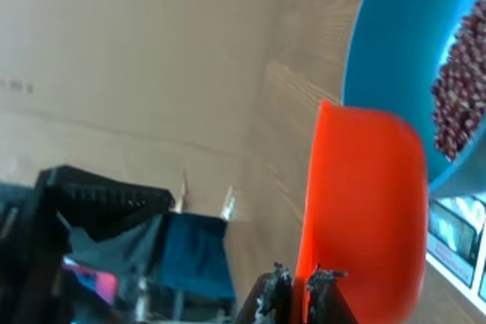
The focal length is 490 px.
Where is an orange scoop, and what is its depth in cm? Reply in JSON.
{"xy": [364, 222], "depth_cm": 11.5}
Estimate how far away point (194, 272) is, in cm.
123.7
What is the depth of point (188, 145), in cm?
107.9
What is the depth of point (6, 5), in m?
0.887
